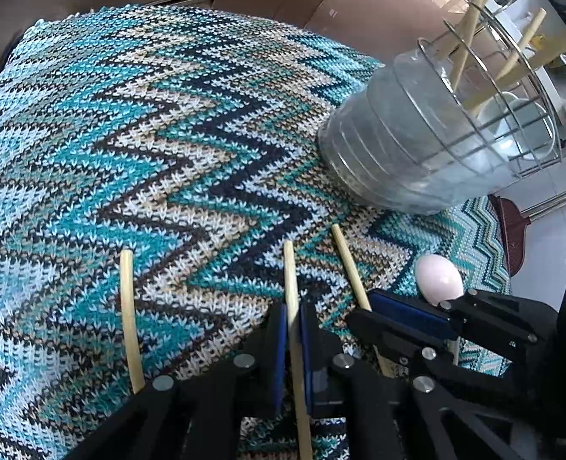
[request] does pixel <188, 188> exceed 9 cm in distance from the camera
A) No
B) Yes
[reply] B
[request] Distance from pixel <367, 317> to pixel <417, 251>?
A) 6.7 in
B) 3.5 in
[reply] B
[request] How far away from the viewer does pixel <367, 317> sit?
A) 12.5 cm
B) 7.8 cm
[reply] A
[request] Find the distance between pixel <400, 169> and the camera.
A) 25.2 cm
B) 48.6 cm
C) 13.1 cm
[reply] C
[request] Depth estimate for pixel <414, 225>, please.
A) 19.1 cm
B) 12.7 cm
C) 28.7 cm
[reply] A
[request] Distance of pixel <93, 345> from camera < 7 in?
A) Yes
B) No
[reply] A
